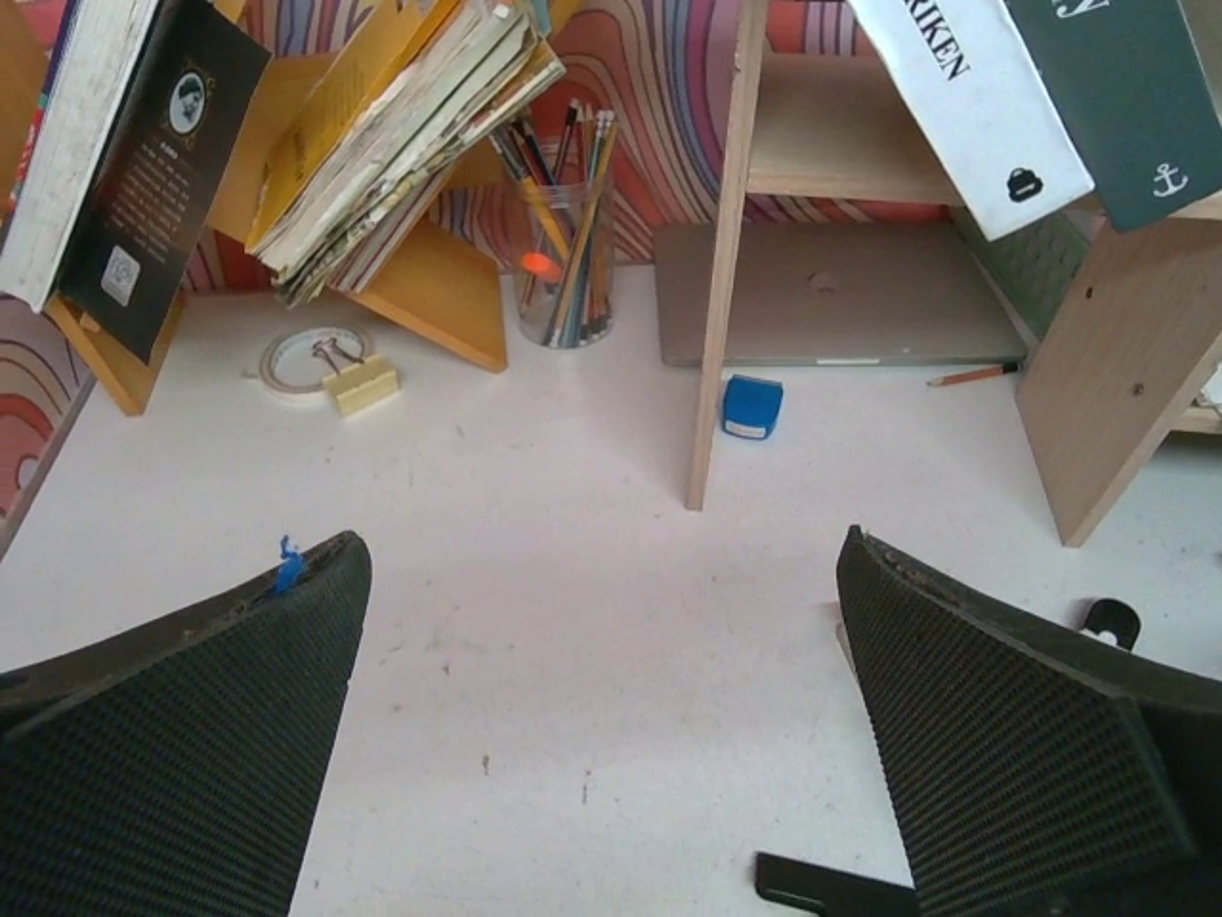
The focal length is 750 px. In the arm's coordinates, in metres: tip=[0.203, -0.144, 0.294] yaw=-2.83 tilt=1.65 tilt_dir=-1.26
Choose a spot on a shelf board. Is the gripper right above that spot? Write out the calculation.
Shelf board: at (837, 134)
Spot straight below the gripper: (609, 915)
Gap right in the picture ≈ 0.113 m
Gap up in the picture ≈ 0.272 m
Picture right, in the arm's axes = (cos(yaw), sin(yaw)) = (cos(-2.83), sin(-2.83)) = (-0.952, -0.307)
Picture up, in the arm's axes = (-sin(yaw), cos(yaw)) = (0.307, -0.952)
Move = gap right * picture right + gap up * picture up = 0.113 * (-0.952, -0.307) + 0.272 * (0.307, -0.952) = (-0.024, -0.294) m
Target = tip + move = (0.203, -0.144) + (-0.024, -0.294) = (0.179, -0.438) m
Distance to move = sqrt((-0.024)^2 + (-0.294)^2) = 0.295 m
Lined up (within 0.02 m)? 0.295 >= 0.02, so no
